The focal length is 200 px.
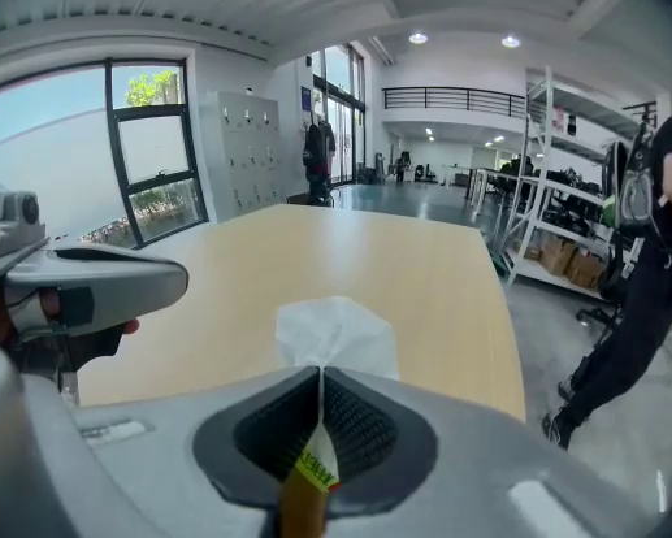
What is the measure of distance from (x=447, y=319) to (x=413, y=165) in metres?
5.616

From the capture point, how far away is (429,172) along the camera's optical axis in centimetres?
464.2

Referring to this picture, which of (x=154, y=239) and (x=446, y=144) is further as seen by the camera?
(x=446, y=144)

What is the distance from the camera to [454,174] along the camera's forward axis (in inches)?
170.12

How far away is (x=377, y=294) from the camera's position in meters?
0.344

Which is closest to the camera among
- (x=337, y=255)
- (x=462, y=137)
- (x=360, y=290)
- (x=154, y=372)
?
(x=154, y=372)

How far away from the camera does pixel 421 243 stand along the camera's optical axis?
53.6cm

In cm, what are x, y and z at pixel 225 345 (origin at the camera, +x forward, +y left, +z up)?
(23.8, 15.1, -10.5)

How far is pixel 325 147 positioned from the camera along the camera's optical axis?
2.714 m

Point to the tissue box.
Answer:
(299, 510)

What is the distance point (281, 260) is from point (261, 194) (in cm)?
206.6

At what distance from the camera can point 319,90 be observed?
10.174 feet

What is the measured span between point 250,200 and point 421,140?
4.647 metres

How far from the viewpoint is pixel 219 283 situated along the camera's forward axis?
0.369 m

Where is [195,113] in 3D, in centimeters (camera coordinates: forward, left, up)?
(155.5, 154.4, 176.1)

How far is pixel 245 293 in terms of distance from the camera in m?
0.345

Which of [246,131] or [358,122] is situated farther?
[358,122]

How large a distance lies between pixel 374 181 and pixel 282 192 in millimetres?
3078
